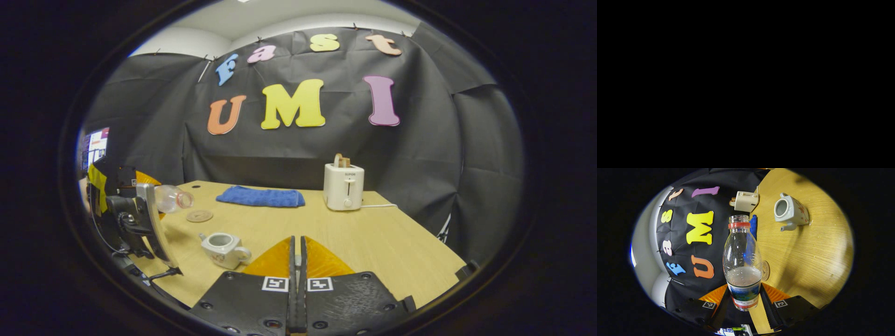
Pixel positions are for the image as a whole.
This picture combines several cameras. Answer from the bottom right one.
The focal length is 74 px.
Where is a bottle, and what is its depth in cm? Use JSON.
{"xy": [742, 266], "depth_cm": 8.8}
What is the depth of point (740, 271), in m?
0.089
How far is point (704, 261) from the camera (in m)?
0.654
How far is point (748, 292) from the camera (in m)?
0.093
